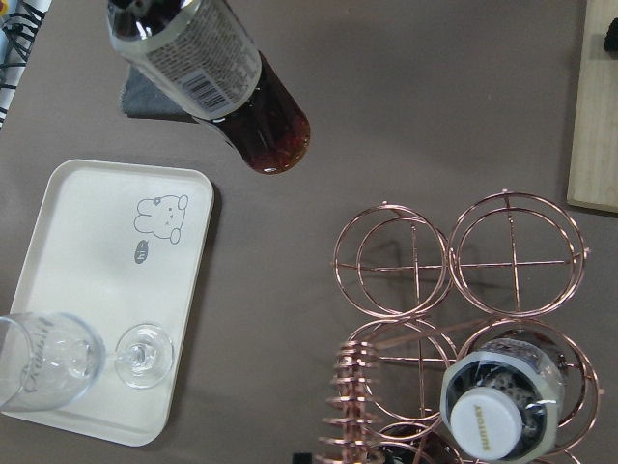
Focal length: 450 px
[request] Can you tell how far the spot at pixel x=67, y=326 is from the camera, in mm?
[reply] 359
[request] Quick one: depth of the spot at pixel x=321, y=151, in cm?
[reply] 52.3
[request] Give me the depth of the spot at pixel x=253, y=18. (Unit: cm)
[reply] 58.4
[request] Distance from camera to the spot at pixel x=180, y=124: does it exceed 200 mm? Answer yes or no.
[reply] yes
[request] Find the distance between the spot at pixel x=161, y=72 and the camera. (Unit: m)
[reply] 0.243
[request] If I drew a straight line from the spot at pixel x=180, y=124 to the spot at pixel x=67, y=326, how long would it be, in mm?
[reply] 297
